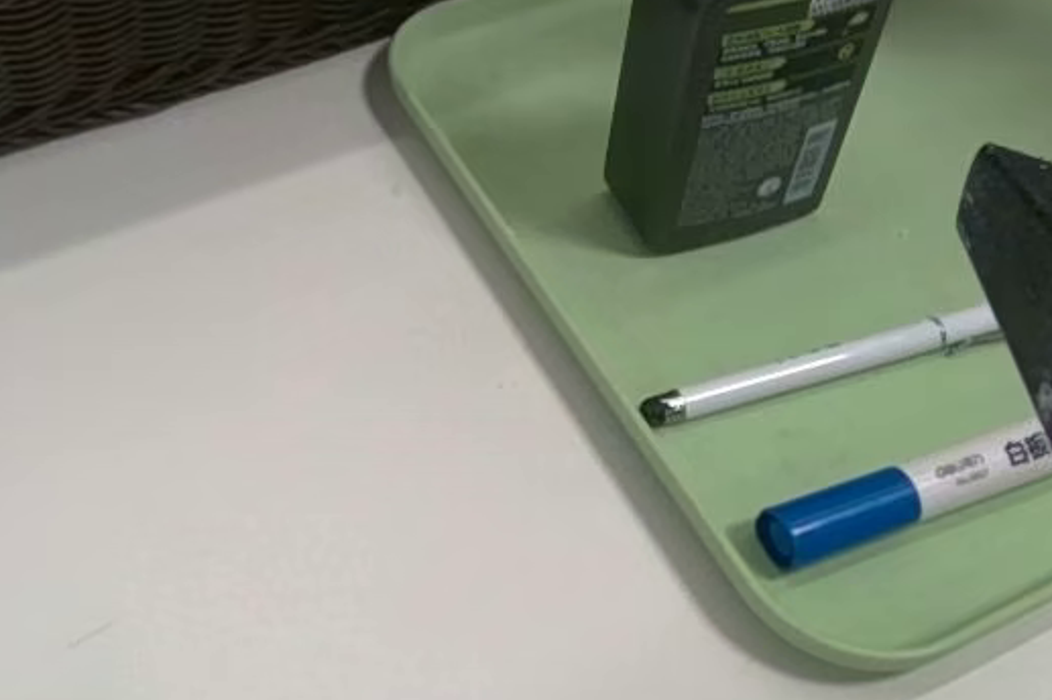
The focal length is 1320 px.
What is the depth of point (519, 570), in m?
0.330
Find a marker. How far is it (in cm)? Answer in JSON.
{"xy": [955, 328], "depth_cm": 37.1}
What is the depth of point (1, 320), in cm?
38.6
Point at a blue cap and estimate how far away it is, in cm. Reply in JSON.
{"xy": [837, 517], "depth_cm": 32.0}
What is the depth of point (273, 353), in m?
0.377
